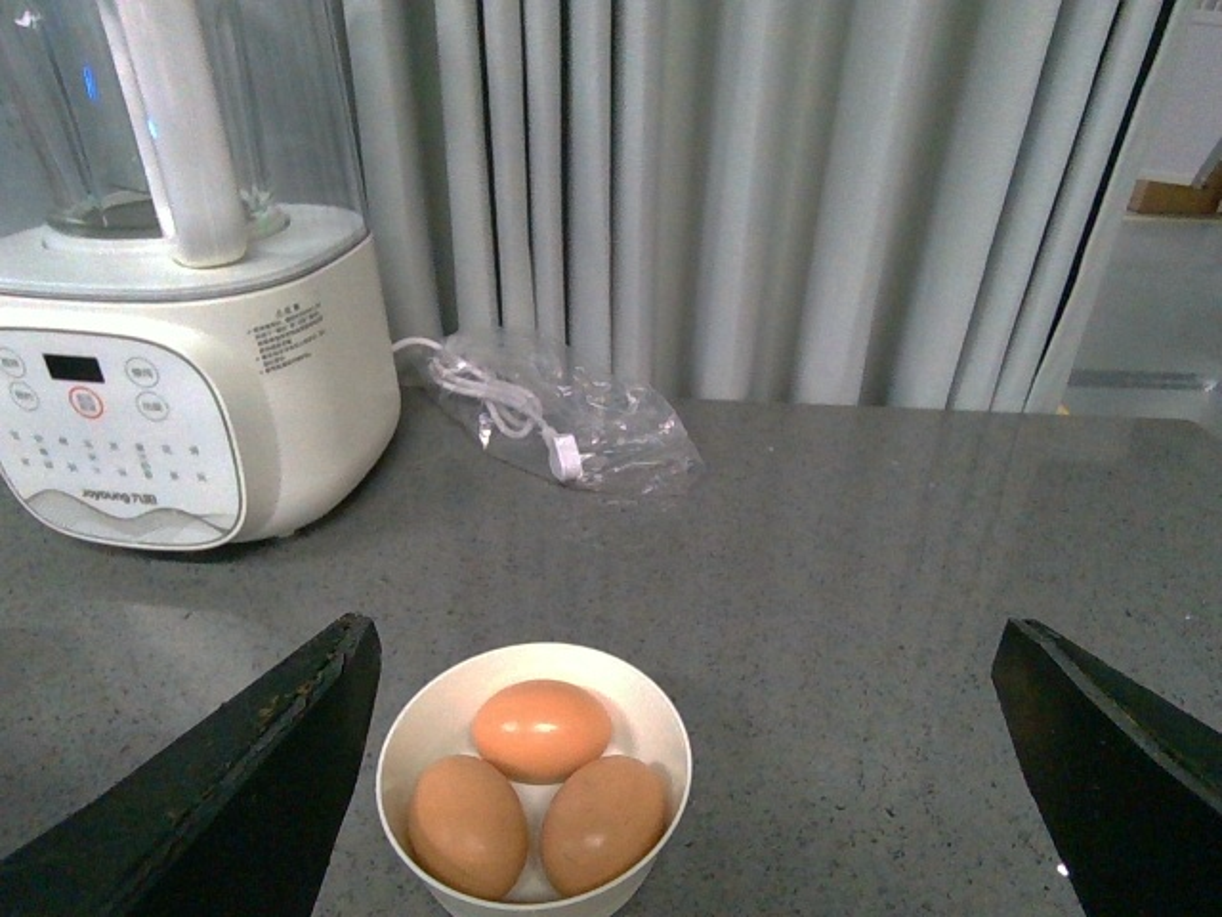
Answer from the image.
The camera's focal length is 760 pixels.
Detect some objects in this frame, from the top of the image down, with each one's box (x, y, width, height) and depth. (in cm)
clear plastic bag: [409, 329, 294, 168], 54.2 cm
white power cord: [391, 336, 191, 145], 58.5 cm
white bowl: [376, 644, 315, 273], 31.5 cm
brown egg: [472, 680, 141, 105], 30.4 cm
brown egg: [409, 755, 120, 145], 26.6 cm
brown egg: [540, 757, 126, 141], 27.3 cm

